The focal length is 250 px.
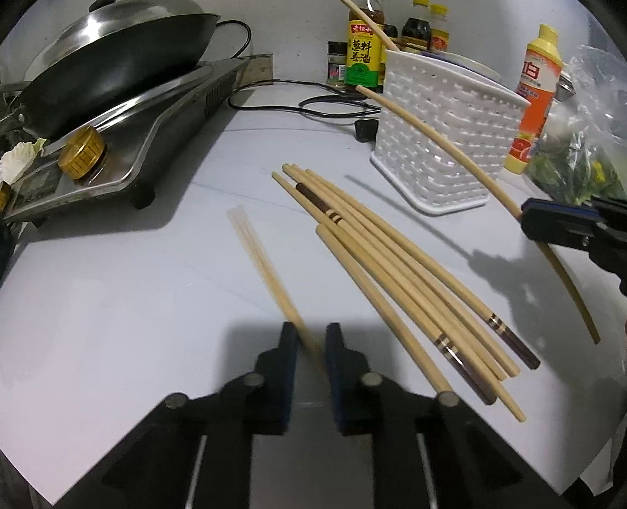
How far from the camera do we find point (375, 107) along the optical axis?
354mm

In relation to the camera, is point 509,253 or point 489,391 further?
point 509,253

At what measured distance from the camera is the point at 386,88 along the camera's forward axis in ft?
0.581

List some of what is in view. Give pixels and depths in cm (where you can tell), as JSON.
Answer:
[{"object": "single pale chopstick", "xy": [266, 273], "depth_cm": 15.6}, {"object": "black power cord", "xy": [311, 104]}, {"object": "orange bottle", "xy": [537, 95]}, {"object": "lidded wok", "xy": [117, 67]}]

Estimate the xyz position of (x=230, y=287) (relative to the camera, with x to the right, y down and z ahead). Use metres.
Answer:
(-0.051, 0.020, 0.149)

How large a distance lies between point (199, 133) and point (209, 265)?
240 mm

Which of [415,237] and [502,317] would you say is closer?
[502,317]

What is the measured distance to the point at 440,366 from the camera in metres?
0.118

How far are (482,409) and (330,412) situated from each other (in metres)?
0.089

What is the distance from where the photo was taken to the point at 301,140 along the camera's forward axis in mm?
271

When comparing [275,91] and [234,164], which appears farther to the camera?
[275,91]

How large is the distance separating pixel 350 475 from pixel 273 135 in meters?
0.322

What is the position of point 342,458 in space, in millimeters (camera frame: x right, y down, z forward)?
(14, 95, 90)

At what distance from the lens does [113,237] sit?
177mm

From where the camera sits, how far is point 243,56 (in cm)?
41.5

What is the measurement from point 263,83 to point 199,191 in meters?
0.415

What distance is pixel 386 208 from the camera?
197 millimetres

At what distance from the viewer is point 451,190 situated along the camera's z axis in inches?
6.84
